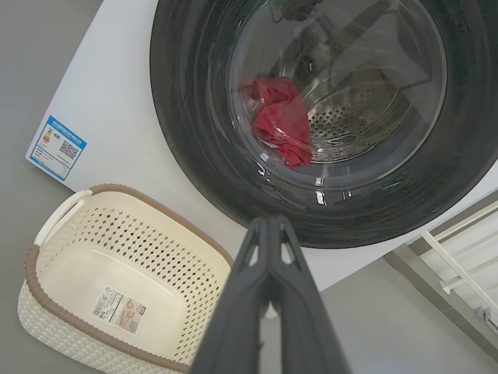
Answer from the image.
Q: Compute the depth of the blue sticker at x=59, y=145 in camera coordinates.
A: 44.6 centimetres
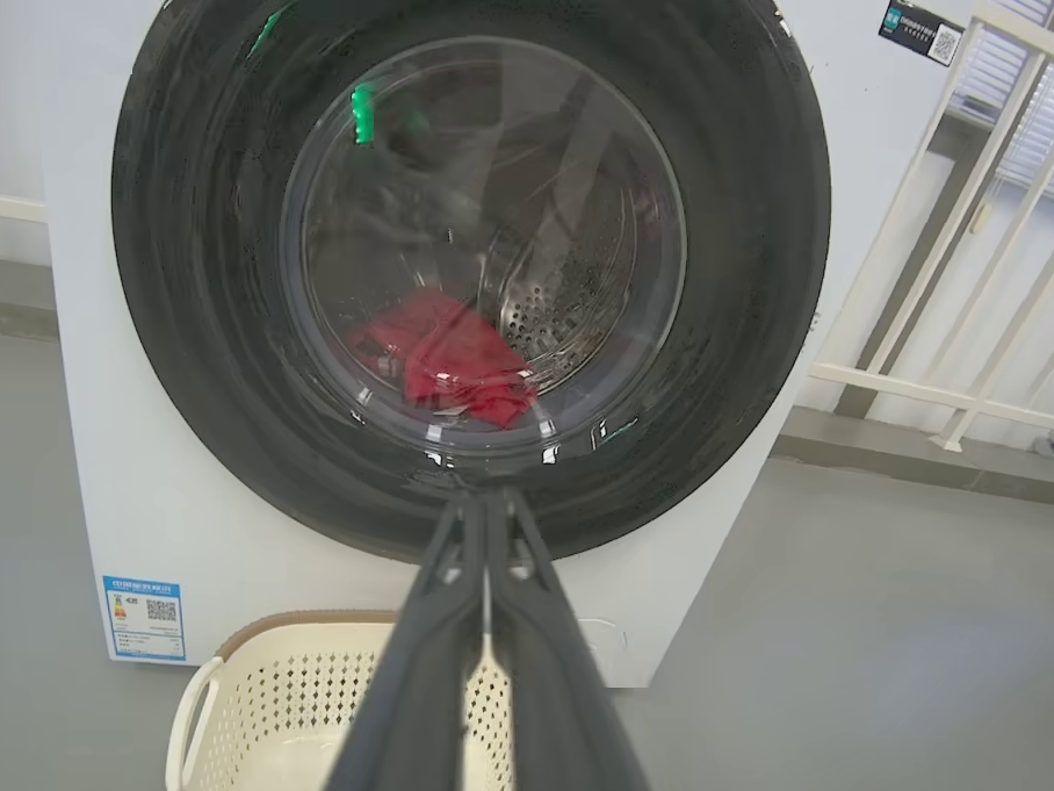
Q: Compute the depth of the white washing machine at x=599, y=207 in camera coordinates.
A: 41.2 centimetres
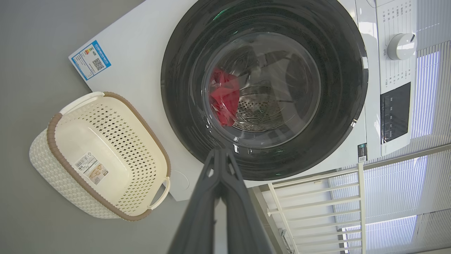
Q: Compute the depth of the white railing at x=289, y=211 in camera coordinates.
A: 140.6 centimetres
